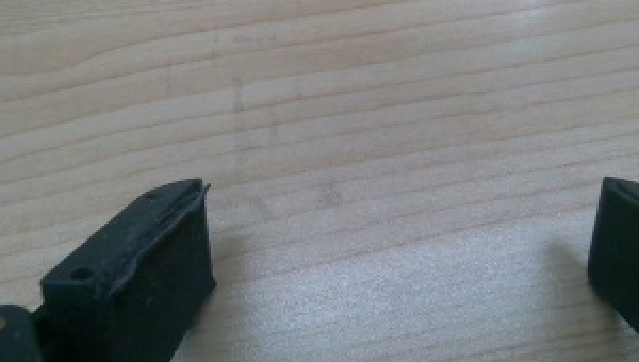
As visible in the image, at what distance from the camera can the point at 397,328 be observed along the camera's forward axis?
10.1cm

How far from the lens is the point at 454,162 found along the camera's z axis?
0.12 m

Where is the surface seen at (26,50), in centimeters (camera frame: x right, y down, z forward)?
(-8.7, -3.9, 14.4)

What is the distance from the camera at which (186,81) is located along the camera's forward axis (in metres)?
0.13

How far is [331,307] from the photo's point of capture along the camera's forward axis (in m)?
0.10

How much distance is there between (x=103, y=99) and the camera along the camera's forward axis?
0.13 m

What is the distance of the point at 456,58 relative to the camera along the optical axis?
0.431 ft

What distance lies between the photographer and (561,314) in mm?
99

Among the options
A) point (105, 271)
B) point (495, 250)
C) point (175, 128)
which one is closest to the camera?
point (105, 271)

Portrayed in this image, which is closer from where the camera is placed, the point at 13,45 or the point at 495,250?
the point at 495,250

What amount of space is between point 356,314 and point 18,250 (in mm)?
83

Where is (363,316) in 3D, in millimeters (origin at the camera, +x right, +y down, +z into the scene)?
(10, 30, 103)

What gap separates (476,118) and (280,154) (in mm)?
53

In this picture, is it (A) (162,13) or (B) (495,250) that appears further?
(A) (162,13)

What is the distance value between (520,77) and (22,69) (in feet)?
0.47

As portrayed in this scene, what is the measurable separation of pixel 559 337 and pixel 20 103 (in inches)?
5.99

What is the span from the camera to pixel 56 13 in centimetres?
15.0

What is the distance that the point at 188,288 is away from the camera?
0.276ft

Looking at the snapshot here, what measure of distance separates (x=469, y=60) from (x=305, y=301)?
82 mm

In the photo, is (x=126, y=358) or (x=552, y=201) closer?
(x=126, y=358)

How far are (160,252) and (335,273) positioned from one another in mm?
45

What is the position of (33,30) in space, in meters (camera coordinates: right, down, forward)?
(-0.088, -0.046, 0.147)

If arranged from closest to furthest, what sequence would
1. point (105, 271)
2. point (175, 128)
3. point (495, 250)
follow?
1. point (105, 271)
2. point (495, 250)
3. point (175, 128)
